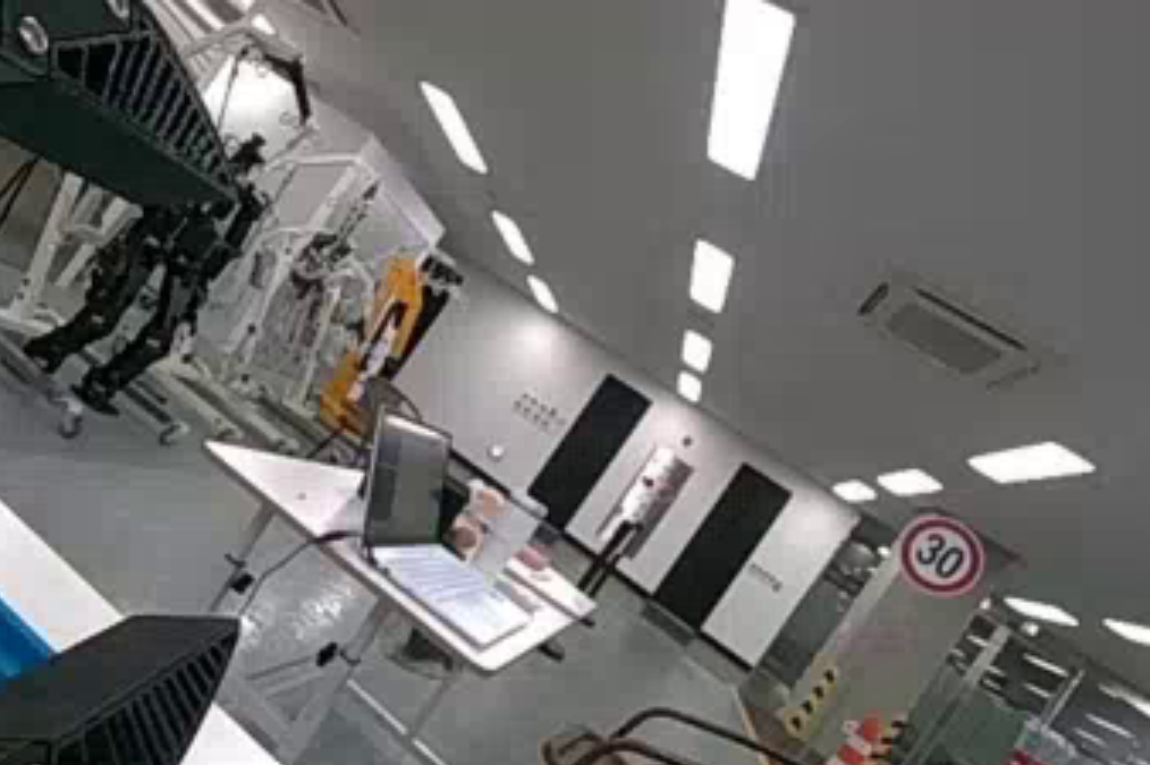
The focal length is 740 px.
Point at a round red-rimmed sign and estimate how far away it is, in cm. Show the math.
Pixel: (940, 552)
Edges: (910, 524), (971, 584)
Size in pixels = √((971 − 910)² + (584 − 524)²) = 86 px
True size ≈ 48.1 cm
Depth = focal length × true size ÷ size in pixels = 740 × 48.1 ÷ 86 = 413.9 cm
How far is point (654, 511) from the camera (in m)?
8.49
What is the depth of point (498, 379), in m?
8.35
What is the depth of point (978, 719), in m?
8.80
